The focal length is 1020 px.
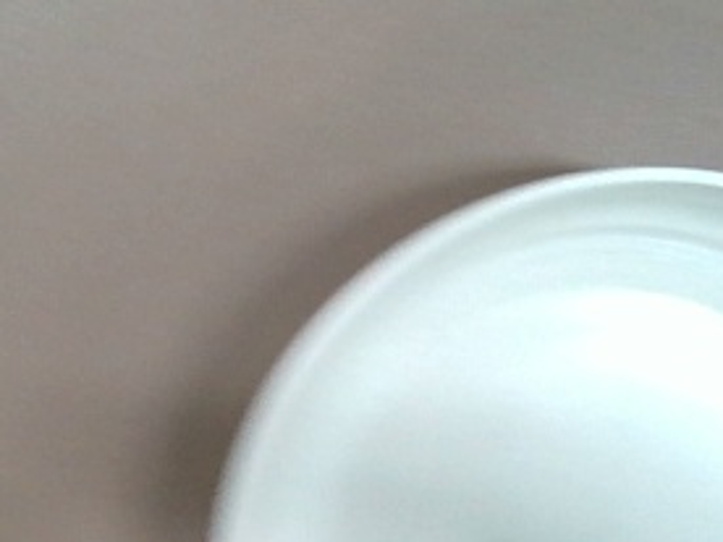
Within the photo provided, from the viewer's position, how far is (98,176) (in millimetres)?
245

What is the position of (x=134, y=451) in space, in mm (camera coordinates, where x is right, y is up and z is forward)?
(-58, -46, 253)

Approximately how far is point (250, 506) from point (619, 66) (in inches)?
5.47

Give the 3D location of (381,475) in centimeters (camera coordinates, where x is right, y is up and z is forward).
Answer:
(0.5, -5.2, 25.6)

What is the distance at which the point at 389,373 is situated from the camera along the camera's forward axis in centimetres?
25.1

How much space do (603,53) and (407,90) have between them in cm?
4.8

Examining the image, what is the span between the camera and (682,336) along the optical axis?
266 mm

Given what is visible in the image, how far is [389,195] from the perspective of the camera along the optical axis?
256mm

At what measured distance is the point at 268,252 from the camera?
25.3 cm

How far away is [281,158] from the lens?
251 mm

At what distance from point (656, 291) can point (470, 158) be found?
0.057 meters

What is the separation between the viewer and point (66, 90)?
0.794 feet

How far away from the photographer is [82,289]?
0.810 ft

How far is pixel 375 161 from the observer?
255mm

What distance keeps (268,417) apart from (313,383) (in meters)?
0.014

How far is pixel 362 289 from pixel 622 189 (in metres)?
0.063

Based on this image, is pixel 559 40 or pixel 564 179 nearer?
pixel 564 179

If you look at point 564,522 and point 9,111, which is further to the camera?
point 564,522

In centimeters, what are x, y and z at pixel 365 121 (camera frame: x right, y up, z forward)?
(0.0, 3.5, 25.4)

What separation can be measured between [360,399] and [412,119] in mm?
69
